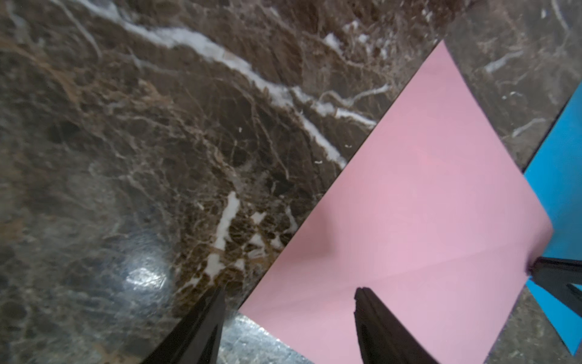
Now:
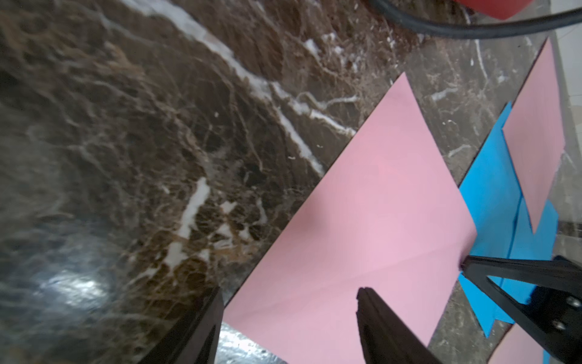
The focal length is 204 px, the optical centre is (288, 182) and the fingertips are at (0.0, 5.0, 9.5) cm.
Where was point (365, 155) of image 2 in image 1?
[392, 145]
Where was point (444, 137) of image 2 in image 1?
[505, 114]
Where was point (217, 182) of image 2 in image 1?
[246, 195]
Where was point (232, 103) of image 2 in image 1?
[254, 116]
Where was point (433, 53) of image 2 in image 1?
[485, 14]
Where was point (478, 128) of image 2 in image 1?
[556, 95]
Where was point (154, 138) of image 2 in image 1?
[187, 160]
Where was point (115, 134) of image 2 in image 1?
[154, 161]
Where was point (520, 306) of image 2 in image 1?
out of view
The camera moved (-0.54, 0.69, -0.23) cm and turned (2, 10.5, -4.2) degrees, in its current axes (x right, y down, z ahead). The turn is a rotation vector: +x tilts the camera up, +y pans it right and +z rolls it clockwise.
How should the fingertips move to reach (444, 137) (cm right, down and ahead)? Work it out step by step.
In image 1: (505, 114)
Lens distortion: small
Without the rotation = (505, 114) rotated by (-2, -10.5, 4.2) degrees = (440, 144)
Disparity in y = 144 − 137 = 7 px, too small to triangulate
Estimated depth ≈ 18.3 cm
Right of the camera ≈ 14.0 cm
Down from the camera ≈ -3.8 cm
Offset = (right, down, depth) − fingertips = (14.0, -3.8, 18.3) − (0.0, 5.0, 9.5) = (14.0, -8.8, 8.8) cm
Between the fingers? no
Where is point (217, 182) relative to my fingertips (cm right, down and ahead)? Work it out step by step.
In image 1: (246, 195)
Lens distortion: small
Without the rotation = (246, 195) rotated by (-2, -10.5, 4.2) degrees = (204, 198)
Disparity in y = 198 − 182 = 16 px
Pixels from centre = 198 − 182 = 16 px
Depth = (focal length × move down − pixels from centre × move ahead) / disparity = (204 × 0.69 − 16 × (-0.23)) / 16 = (140.76 − (-3.68)) / 16 = 144.44 / 16 = 9.0 cm
Right of the camera = (x − centre x) × depth / focal length = (217 − 288) × 9.0 / 204 = -3.1 cm
Down from the camera = (y − centre y) × depth / focal length = (182 − 182) × 9.0 / 204 = 0.0 cm
Offset = (right, down, depth) − fingertips = (-3.1, 0.0, 9.0) − (0.0, 5.0, 9.5) = (-3.1, -5.0, -0.5) cm
Between the fingers? no
